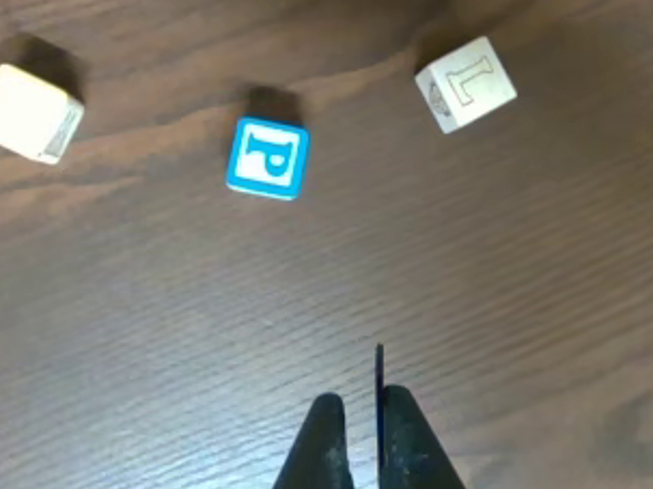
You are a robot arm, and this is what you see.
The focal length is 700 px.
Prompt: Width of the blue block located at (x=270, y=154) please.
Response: In reality, the blue block located at (x=270, y=154) is 30 mm wide.

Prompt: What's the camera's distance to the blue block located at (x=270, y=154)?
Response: The camera sees the blue block located at (x=270, y=154) at a depth of 293 mm.

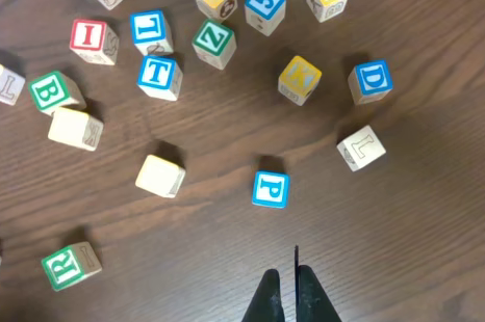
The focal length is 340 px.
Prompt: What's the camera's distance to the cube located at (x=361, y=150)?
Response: The camera sees the cube located at (x=361, y=150) at a depth of 313 mm.

